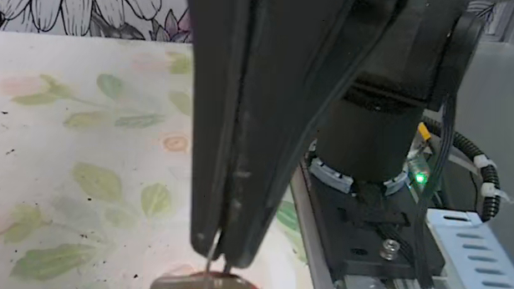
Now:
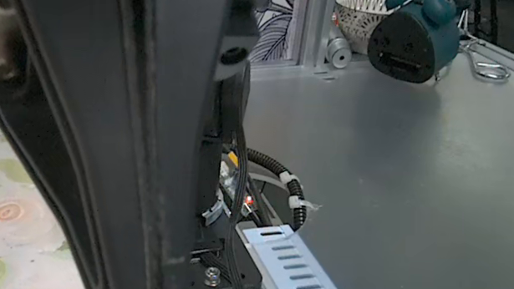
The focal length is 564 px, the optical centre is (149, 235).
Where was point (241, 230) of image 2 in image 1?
[424, 208]
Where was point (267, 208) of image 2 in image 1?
[453, 190]
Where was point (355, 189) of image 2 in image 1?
out of view
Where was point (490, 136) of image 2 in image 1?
out of view
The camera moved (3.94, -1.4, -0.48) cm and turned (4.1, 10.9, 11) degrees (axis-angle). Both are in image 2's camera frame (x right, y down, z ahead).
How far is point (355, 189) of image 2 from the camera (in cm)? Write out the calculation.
Same point in image 1: out of view, so can't triangulate
Depth ≈ 48.5 cm
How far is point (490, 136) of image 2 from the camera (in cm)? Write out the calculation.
Same point in image 1: out of view, so can't triangulate
Depth ≈ 56.2 cm
